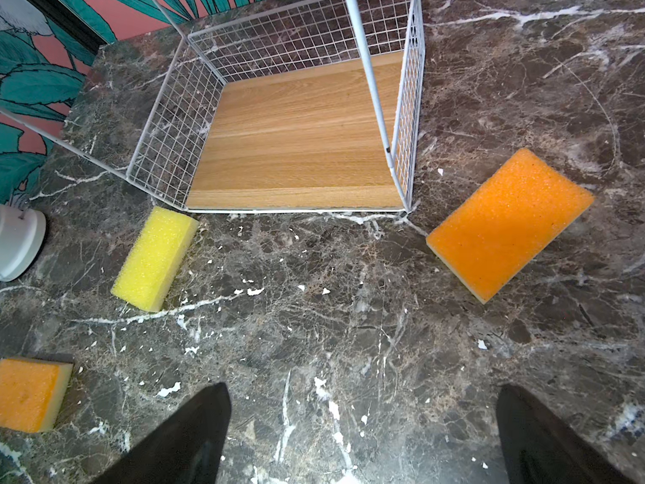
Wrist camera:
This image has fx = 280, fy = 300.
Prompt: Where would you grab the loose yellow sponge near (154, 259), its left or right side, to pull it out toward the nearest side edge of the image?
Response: Left

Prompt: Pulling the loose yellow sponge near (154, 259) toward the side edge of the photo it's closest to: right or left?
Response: Left

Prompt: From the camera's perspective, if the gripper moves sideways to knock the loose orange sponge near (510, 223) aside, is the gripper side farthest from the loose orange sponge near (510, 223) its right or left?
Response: Left

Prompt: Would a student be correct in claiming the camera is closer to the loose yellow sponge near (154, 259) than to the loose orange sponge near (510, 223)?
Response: No

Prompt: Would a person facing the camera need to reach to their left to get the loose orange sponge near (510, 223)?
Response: Yes

